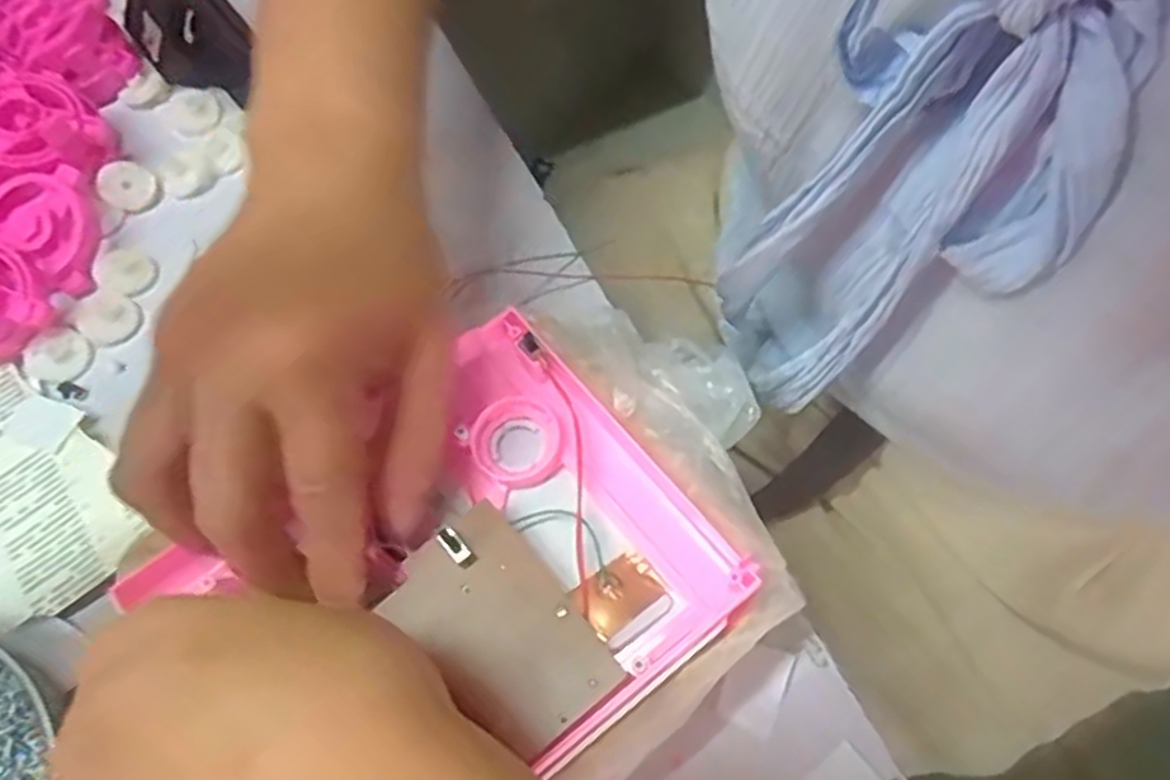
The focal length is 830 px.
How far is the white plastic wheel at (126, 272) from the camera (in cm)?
36.0
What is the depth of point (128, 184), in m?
0.38
